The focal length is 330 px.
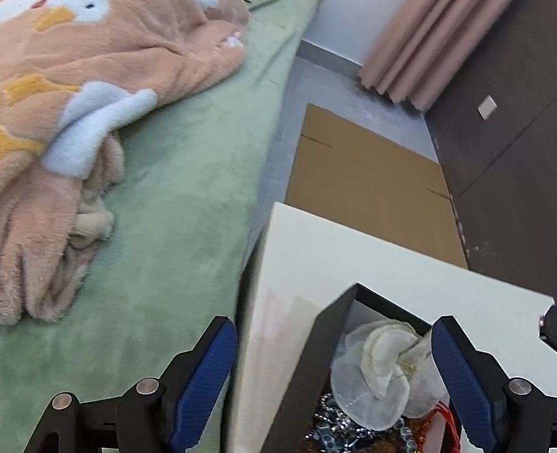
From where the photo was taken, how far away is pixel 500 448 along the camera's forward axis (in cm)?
5.0

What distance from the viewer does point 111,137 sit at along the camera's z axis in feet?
0.74

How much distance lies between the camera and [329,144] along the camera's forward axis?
1175 millimetres

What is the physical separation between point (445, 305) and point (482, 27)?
1.52m

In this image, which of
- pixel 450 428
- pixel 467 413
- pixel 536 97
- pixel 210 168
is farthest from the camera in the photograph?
pixel 536 97

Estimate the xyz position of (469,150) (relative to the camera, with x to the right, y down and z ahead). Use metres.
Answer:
(0.804, -0.333, 1.189)

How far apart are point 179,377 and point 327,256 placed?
0.21 meters

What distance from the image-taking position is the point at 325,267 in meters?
0.27

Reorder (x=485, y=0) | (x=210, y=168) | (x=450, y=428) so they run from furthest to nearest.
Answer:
(x=485, y=0)
(x=210, y=168)
(x=450, y=428)

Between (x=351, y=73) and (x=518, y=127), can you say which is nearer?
(x=518, y=127)

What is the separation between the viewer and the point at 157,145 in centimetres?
29.3

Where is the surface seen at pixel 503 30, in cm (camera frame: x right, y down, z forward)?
(102.9, -97.3, 107.3)

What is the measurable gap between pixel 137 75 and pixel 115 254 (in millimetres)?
177

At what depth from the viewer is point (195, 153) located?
12.05 inches

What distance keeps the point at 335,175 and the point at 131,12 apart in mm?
875

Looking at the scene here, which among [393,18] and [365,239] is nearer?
[365,239]

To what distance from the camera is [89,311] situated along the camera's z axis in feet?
0.62

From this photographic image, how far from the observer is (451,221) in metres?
1.16

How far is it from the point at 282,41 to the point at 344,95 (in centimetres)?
102.5

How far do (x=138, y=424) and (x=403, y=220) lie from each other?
1102 millimetres

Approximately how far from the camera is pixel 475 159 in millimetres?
1136

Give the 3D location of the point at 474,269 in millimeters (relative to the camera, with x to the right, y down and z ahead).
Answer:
(682, 151, 986)

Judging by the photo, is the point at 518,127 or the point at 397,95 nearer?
the point at 518,127
